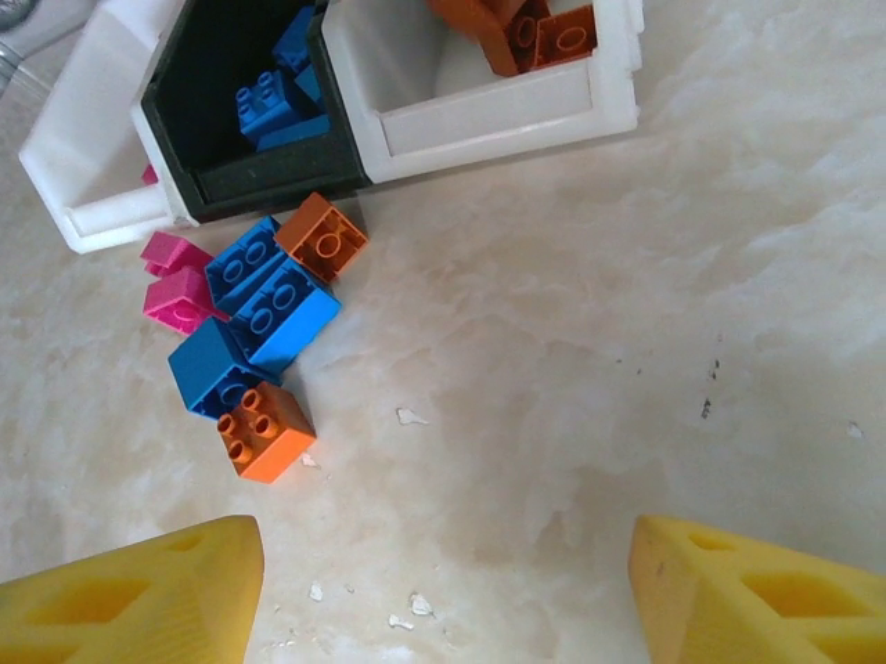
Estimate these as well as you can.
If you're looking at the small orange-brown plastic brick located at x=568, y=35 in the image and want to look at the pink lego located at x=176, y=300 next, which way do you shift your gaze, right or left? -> left
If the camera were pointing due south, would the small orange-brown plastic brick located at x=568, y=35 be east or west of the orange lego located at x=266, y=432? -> west
